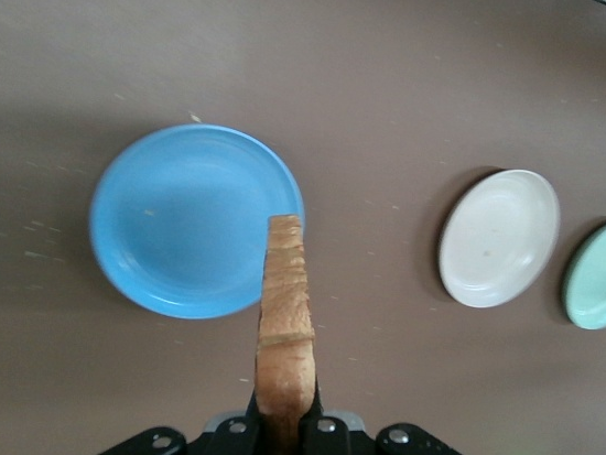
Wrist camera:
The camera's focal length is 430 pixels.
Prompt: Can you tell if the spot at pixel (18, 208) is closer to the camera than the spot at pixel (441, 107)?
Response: Yes

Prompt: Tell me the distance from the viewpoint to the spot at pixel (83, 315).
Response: Approx. 42.9 centimetres

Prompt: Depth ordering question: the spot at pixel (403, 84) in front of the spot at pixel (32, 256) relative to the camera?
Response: No

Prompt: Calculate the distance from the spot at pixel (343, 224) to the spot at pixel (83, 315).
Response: Approx. 29.1 centimetres

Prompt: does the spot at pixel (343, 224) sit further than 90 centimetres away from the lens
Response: No

